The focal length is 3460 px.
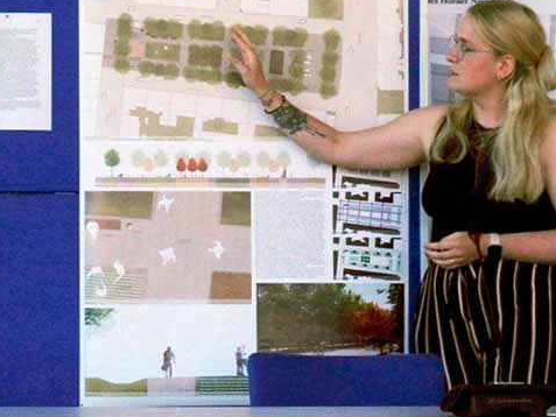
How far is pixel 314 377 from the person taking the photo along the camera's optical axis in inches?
267

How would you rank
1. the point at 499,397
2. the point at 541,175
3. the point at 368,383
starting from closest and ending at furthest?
the point at 499,397 < the point at 368,383 < the point at 541,175

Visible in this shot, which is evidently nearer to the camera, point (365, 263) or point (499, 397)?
point (499, 397)

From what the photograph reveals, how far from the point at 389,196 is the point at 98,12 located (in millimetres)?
926

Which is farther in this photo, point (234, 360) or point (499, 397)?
point (234, 360)

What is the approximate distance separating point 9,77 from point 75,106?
19 centimetres

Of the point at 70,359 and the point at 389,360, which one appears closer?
the point at 389,360

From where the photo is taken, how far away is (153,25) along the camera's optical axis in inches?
362

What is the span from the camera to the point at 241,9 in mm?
9252

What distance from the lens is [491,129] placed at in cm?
876

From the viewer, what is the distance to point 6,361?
29.8 ft

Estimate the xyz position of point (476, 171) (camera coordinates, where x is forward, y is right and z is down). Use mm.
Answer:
(8663, 496, -92)

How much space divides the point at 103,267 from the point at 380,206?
0.77m

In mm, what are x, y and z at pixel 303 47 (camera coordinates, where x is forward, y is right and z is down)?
(9285, 69, -433)

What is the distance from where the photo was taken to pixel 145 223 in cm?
914

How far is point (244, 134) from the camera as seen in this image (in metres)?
9.23

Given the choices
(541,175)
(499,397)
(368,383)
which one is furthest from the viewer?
(541,175)

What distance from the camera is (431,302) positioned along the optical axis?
28.6ft

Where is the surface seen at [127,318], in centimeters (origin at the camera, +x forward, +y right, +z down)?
(912, -40, 29)

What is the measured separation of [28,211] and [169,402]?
0.63m

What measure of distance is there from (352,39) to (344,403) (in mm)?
2647

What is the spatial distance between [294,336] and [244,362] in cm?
16

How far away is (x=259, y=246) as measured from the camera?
9189 millimetres
